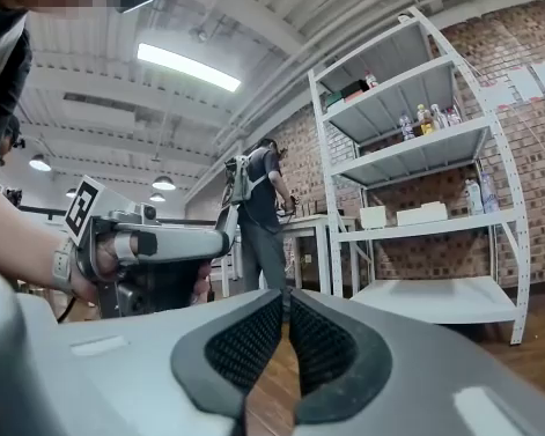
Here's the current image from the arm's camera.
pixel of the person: [257, 216]
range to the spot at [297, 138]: 6.8 ft
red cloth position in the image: Red cloth not found
